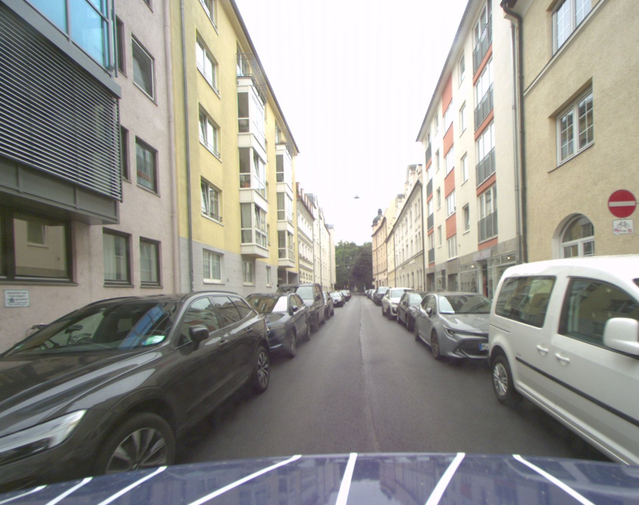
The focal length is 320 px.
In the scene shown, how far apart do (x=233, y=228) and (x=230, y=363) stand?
12.0 m

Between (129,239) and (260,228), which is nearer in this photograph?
(129,239)

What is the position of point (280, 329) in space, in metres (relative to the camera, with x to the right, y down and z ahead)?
(-0.86, 1.78, 7.27)

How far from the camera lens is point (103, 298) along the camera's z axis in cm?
769

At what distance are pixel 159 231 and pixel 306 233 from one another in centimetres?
2667

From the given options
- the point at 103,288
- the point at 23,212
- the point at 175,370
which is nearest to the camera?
the point at 175,370

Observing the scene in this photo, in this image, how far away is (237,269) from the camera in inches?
609

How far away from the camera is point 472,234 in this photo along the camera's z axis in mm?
15789

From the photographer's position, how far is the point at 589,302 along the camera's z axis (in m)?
2.39

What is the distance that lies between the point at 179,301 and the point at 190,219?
9.47ft

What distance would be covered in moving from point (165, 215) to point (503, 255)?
12.2 meters

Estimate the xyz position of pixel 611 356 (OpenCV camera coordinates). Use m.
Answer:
(1.88, 0.66, 1.79)

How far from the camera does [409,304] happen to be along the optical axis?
13.0 metres

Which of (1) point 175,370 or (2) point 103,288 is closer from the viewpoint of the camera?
(1) point 175,370

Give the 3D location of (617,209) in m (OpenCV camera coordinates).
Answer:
(5.94, -0.88, 5.87)

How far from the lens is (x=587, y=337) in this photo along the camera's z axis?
7.95ft

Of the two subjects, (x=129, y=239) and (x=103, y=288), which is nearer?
(x=103, y=288)

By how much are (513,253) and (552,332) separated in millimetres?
10198

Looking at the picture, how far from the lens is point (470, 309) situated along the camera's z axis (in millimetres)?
8442

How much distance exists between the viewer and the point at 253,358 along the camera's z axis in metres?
5.01

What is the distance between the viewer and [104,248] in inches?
334

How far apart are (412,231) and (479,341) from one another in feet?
97.7

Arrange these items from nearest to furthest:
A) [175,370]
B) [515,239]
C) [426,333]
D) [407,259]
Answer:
1. [175,370]
2. [426,333]
3. [515,239]
4. [407,259]
